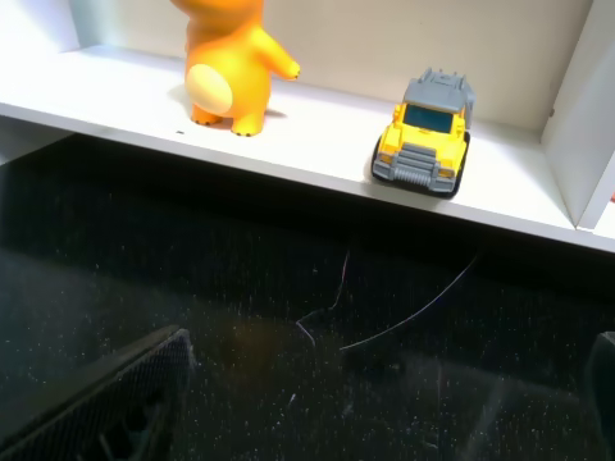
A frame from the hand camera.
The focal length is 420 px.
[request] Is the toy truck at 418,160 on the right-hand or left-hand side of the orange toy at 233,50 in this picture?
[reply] Right
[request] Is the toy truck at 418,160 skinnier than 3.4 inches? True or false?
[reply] True
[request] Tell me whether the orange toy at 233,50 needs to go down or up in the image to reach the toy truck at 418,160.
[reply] Down
